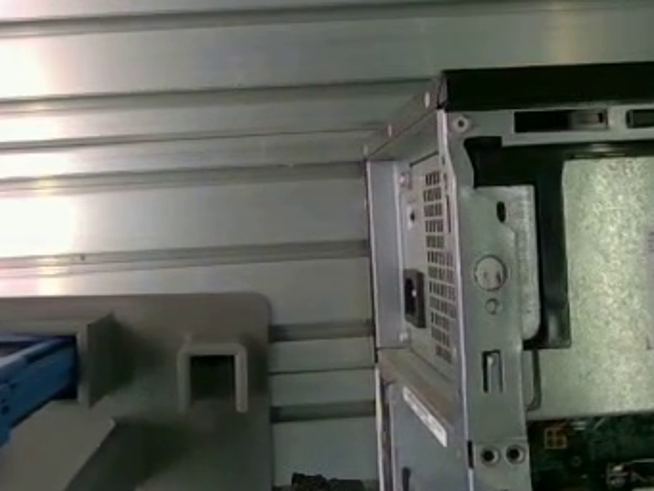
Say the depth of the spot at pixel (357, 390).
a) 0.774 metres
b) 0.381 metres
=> b) 0.381 metres
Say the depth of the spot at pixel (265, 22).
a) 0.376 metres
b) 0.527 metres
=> a) 0.376 metres
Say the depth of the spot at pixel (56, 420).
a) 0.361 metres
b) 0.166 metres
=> a) 0.361 metres
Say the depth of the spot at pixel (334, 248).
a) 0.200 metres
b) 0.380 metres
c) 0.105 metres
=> b) 0.380 metres
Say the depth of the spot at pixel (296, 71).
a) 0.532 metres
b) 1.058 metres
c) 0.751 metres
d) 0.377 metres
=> d) 0.377 metres
